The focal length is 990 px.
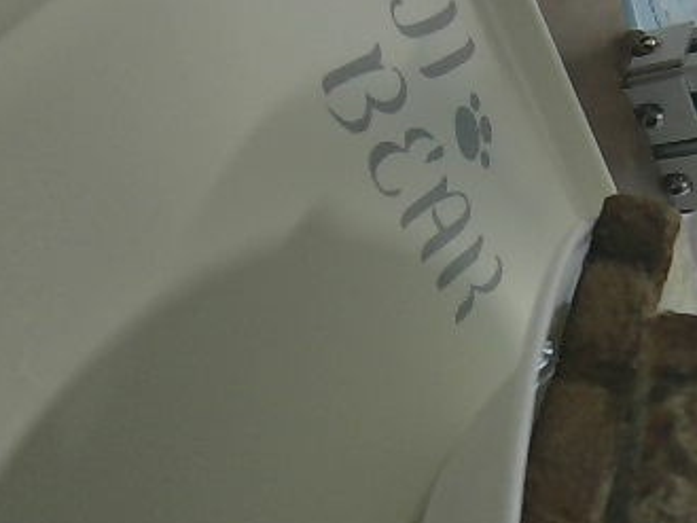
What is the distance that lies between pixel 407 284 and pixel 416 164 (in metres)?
0.031

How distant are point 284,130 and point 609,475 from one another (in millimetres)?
95

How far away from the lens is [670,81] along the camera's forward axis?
339mm

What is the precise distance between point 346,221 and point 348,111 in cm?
2.6

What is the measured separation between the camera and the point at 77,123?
166 mm

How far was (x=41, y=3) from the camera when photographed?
0.162m

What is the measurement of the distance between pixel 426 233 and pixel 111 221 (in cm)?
9.4

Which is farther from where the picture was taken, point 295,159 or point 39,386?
point 295,159

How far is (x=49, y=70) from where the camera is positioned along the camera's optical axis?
163mm

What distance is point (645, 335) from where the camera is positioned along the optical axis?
17.8 cm

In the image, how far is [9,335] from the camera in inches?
6.00

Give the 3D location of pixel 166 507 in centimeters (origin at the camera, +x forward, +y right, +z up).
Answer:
(17.2, -3.1, -4.2)

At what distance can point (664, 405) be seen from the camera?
166mm

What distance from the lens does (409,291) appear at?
235mm

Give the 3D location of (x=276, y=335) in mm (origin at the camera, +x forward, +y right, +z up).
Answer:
(198, -14, -15)

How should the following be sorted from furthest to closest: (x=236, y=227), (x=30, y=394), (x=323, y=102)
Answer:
(x=323, y=102) > (x=236, y=227) > (x=30, y=394)

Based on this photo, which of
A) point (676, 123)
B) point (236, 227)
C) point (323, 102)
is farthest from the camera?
point (676, 123)

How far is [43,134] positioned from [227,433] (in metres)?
0.063

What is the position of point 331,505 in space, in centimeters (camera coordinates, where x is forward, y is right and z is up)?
(20.4, -0.3, -5.0)

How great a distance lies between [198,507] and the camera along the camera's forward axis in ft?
0.581

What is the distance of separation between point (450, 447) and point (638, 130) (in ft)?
0.563

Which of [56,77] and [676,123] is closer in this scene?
[56,77]

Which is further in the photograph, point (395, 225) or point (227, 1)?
point (395, 225)
